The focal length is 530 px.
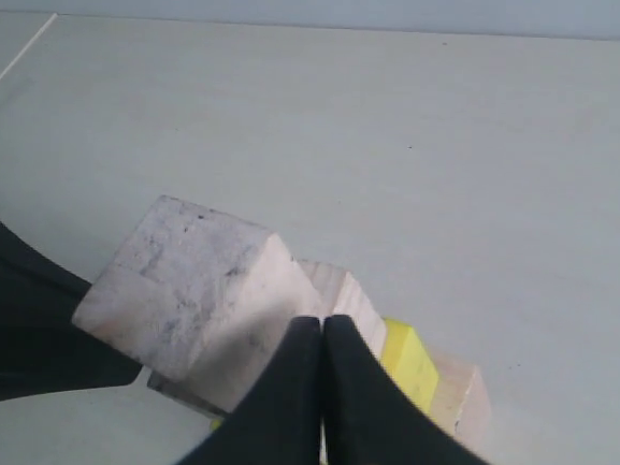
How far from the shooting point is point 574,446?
27.6cm

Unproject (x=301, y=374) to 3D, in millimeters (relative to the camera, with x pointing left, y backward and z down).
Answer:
(1, -91, 24)

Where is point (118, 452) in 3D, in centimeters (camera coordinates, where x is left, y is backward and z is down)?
(12.9, -36.9, 14.8)

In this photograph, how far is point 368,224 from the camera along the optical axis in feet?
1.26

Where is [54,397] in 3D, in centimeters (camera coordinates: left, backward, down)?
(19.3, -41.2, 12.5)

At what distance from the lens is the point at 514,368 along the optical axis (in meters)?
0.30

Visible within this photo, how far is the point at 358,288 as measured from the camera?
16.7 centimetres

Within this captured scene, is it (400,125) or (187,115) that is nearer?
(400,125)

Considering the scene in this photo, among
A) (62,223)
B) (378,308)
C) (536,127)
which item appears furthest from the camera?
(62,223)

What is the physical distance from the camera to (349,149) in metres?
0.43

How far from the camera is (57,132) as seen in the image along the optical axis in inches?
23.34

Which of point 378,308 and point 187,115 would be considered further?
point 187,115

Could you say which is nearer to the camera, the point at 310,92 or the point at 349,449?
the point at 349,449

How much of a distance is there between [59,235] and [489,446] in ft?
1.34

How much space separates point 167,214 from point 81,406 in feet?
1.04

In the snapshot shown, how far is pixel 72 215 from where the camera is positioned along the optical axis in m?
0.51

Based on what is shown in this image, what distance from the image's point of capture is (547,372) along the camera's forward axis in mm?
297

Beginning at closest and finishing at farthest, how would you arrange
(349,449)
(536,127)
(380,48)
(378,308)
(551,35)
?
(349,449)
(378,308)
(536,127)
(551,35)
(380,48)

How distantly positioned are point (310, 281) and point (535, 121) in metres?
0.30

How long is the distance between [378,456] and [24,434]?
1.382 feet

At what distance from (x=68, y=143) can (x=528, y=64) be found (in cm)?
46.4

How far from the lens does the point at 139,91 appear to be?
57.7 centimetres

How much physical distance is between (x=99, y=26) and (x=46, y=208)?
0.932 feet
